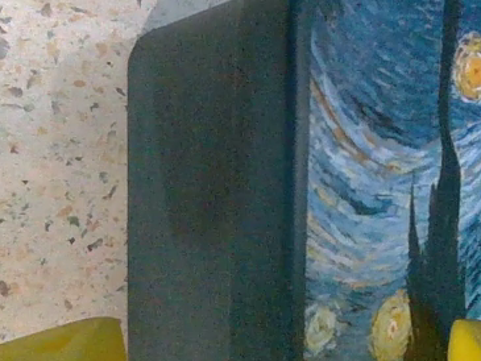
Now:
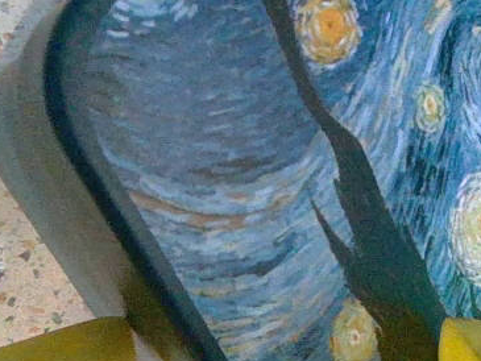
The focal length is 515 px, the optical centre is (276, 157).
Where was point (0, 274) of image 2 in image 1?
out of view
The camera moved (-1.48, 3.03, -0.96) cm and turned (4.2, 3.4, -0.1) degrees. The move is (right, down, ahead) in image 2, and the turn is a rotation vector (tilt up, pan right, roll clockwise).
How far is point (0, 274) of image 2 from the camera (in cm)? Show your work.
In image 1: out of view, so can't triangulate
Depth by eye ≈ 11.5 cm
